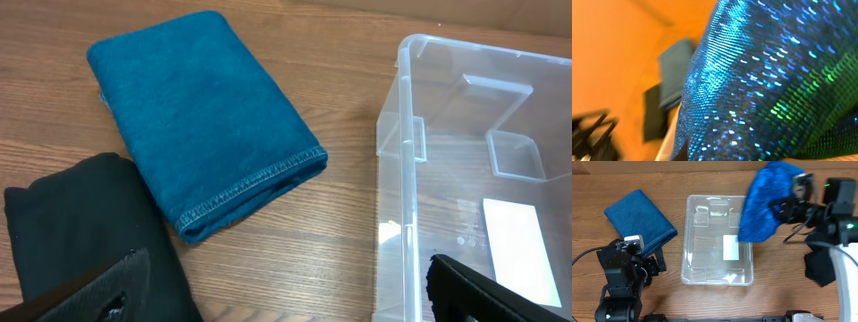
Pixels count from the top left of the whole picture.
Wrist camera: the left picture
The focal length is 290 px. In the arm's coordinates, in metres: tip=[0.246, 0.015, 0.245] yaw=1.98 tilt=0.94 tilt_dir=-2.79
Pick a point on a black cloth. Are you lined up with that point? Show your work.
Black cloth: pixel (81, 234)
Spot straight below the gripper: (267, 299)
Offset right in the picture ≈ -0.191 m
Offset up in the picture ≈ 0.055 m
Picture right, in the arm's axes = (cos(yaw), sin(yaw)) = (cos(1.98), sin(1.98)) = (-0.398, 0.917)
Picture up, in the arm's axes = (-sin(yaw), cos(yaw)) = (-0.917, -0.398)
Move = offset right × picture right + offset up × picture up = -0.191 × (-0.398, 0.917) + 0.055 × (-0.917, -0.398) = (0.026, -0.197) m
Target = tip + move = (0.246, 0.015) + (0.026, -0.197) = (0.272, -0.182) m
Length of the move = √(0.026² + (-0.197)²) = 0.199 m
Lined up (within 0.02 m)? 0.199 ≥ 0.02, so no
